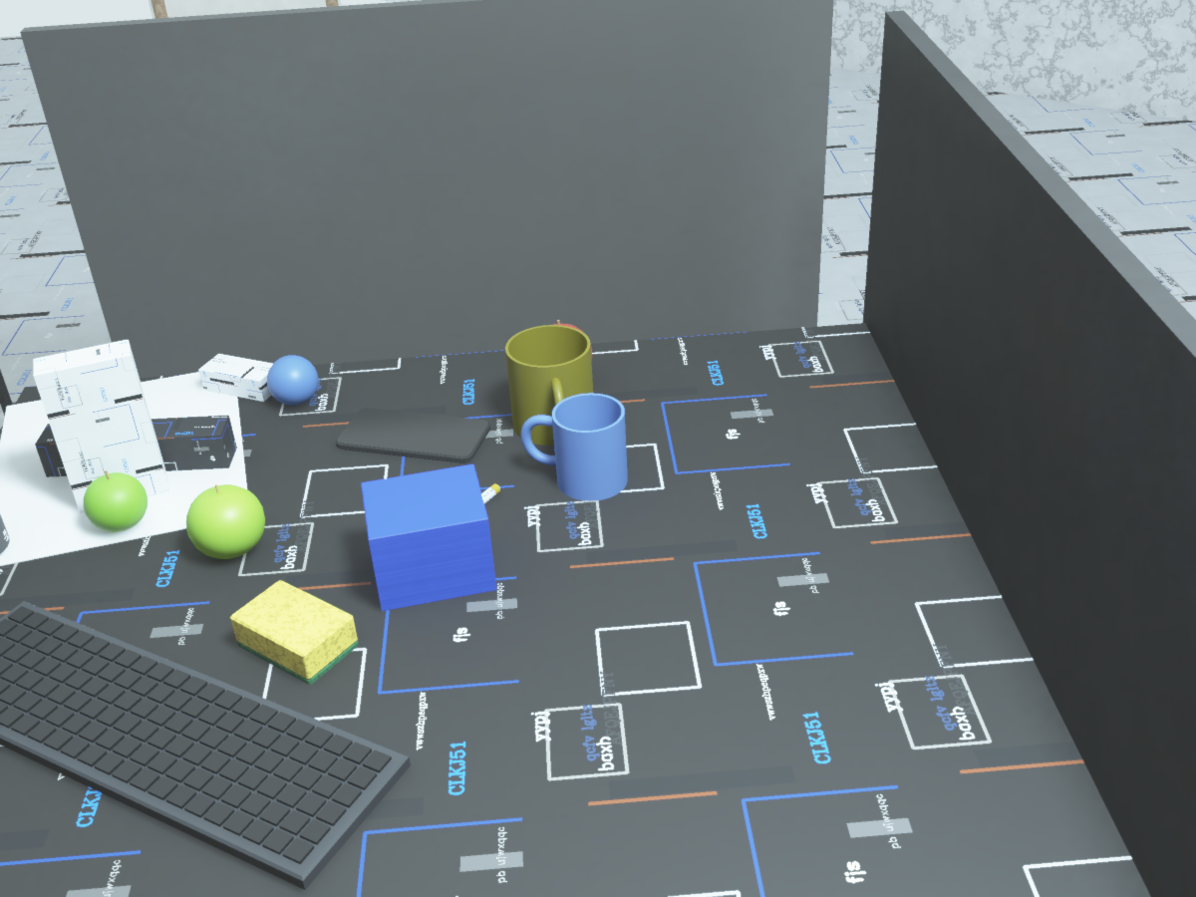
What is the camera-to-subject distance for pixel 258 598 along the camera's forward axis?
115.1 centimetres

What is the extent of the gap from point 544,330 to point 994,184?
51.3cm

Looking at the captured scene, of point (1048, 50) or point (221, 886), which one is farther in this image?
point (1048, 50)

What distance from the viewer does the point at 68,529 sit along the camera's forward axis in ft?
4.291

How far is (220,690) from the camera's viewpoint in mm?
1083

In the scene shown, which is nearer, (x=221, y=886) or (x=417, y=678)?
(x=221, y=886)

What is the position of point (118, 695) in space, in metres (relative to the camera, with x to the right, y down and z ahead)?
(-0.399, 0.205, 1.084)

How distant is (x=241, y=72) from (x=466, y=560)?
0.865 m

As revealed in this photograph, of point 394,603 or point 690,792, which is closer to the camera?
point 690,792

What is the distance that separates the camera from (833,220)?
140.92 inches

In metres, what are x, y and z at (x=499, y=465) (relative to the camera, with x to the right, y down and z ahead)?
(-0.103, 0.018, 1.366)

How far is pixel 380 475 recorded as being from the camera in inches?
53.61

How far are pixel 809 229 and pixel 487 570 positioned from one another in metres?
0.911

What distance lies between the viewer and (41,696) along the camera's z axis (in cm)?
109.2

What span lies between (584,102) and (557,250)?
0.220 m

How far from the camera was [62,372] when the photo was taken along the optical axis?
4.093ft

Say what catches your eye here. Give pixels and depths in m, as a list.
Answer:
- mug (585, 452): 1.274 m
- sponge (295, 631): 1.112 m

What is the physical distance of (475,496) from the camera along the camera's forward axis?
1180 mm
